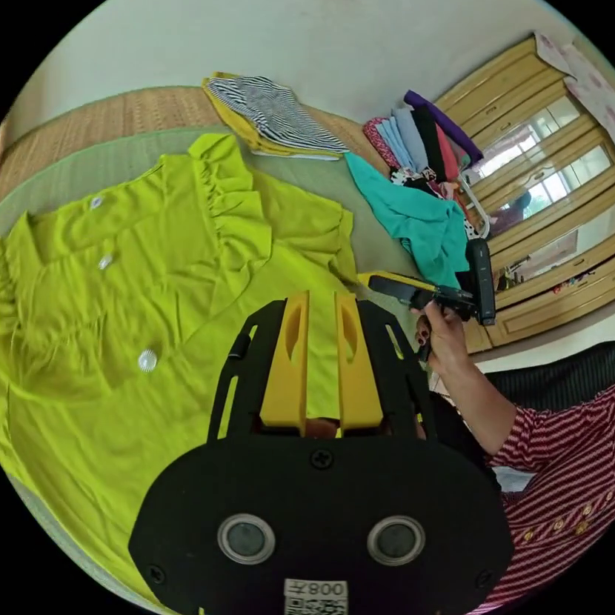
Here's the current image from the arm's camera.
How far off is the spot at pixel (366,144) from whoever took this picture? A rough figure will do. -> 80 cm.
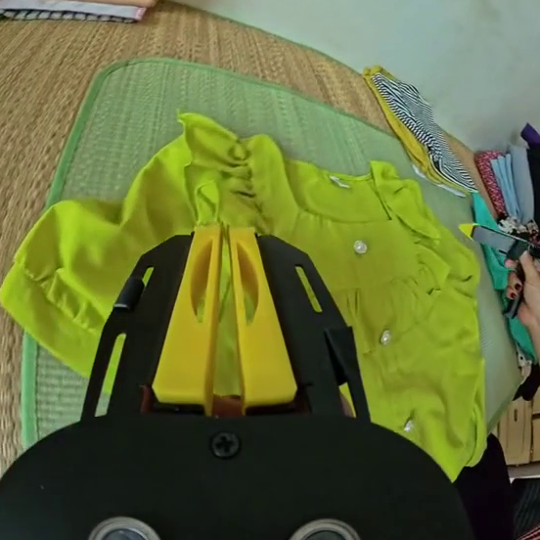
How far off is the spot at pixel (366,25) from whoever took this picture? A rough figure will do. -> 58 cm.
